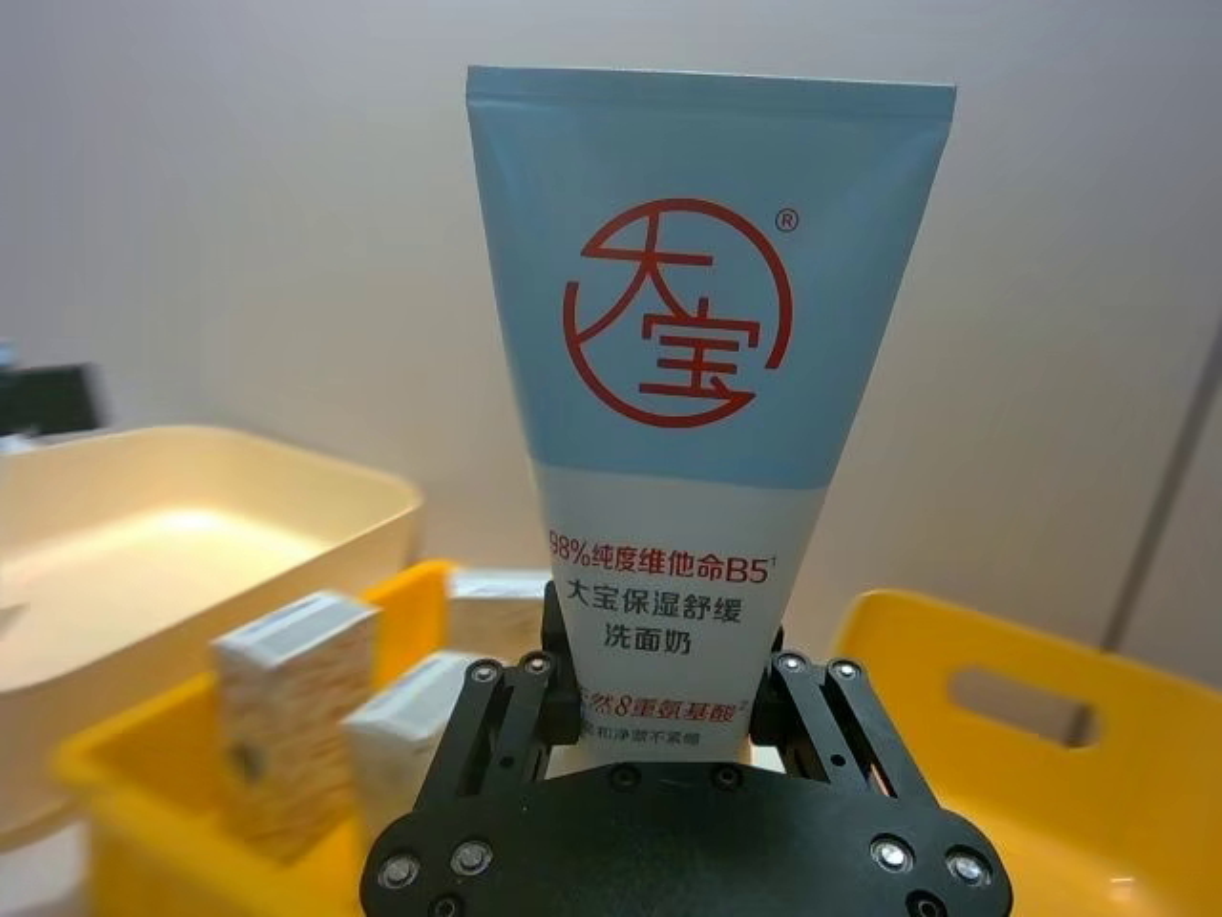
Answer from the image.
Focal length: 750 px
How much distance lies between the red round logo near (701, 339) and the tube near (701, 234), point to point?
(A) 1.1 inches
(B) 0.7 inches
B
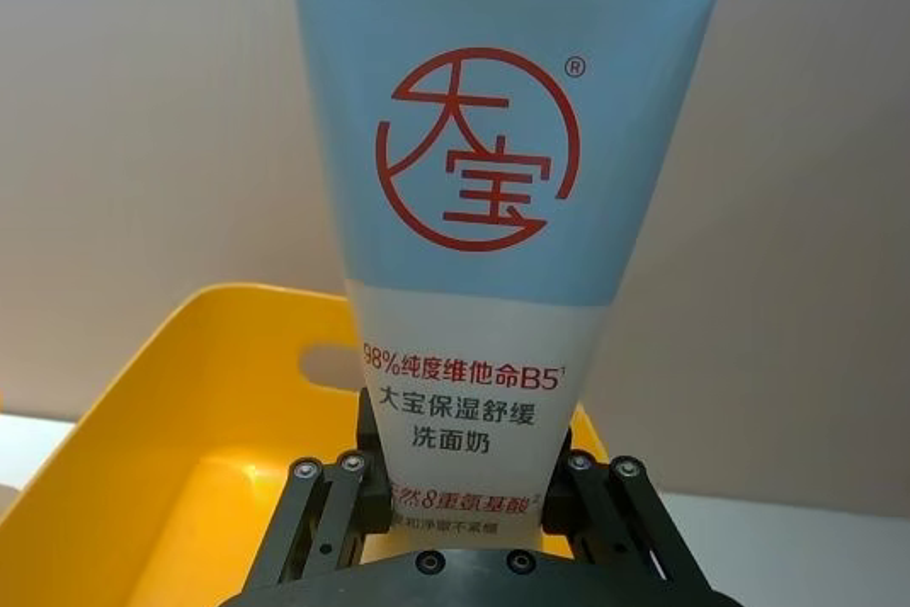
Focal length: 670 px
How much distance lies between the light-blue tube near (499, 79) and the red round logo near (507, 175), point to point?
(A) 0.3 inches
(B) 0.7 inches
B
